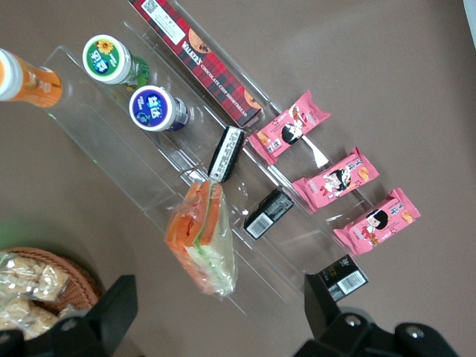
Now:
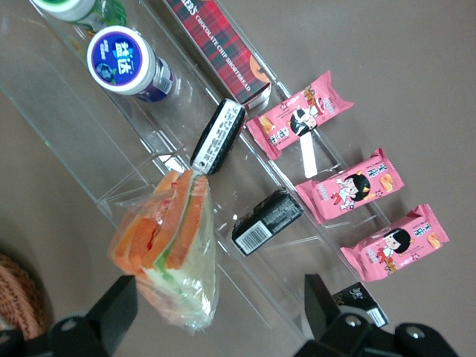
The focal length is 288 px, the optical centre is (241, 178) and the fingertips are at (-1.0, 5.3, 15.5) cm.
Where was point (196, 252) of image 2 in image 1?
[218, 235]
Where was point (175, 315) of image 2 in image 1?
[207, 283]
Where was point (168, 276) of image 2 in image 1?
[202, 251]
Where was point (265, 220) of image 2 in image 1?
[267, 212]
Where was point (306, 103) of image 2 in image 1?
[293, 118]
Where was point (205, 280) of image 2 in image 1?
[227, 257]
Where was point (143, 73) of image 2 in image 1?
[169, 115]
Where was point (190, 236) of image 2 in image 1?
[213, 224]
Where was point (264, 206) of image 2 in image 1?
[265, 201]
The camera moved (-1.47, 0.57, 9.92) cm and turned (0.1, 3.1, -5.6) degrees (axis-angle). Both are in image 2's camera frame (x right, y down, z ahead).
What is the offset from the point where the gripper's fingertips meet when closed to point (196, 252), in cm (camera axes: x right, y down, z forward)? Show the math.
In image 1: (218, 235)
Lens distortion: small, but the shift is too small to rely on once the turn is undone
Depth ≈ 20.1 cm
Right of the camera = (x - centre x) · depth / focal length = (196 - 241) · 20.1 / 288 = -3.1 cm
Down from the camera = (y - centre y) · depth / focal length = (252 - 178) · 20.1 / 288 = 5.2 cm
Offset = (right, down, depth) - fingertips = (-3.1, 5.2, 20.1) - (-1.0, 5.3, 15.5) = (-2.1, -0.1, 4.6) cm
Between the fingers? no
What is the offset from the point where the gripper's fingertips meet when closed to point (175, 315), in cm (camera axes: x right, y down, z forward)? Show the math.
In image 1: (207, 283)
Lens distortion: small
With the camera's turn undone = (207, 283) rotated by (-0.1, -3.1, 5.6) degrees = (181, 280)
Parallax in y = 280 - 315 = -35 px
Pixels from centre = 280 - 178 = 102 px
Depth = (focal length · move down - pixels from centre · move ahead) / parallax = (288 · 0.57 - 102 · 9.92) / (-35) = (164.16 - 1011.84) / (-35) = -847.68 / (-35) = 24.2 cm
Right of the camera = (x - centre x) · depth / focal length = (175 - 241) · 24.2 / 288 = -5.5 cm
Down from the camera = (y - centre y) · depth / focal length = (315 - 178) · 24.2 / 288 = 11.5 cm
Offset = (right, down, depth) - fingertips = (-5.5, 11.5, 24.2) - (-1.0, 5.3, 15.5) = (-4.5, 6.2, 8.7) cm
Between the fingers? no
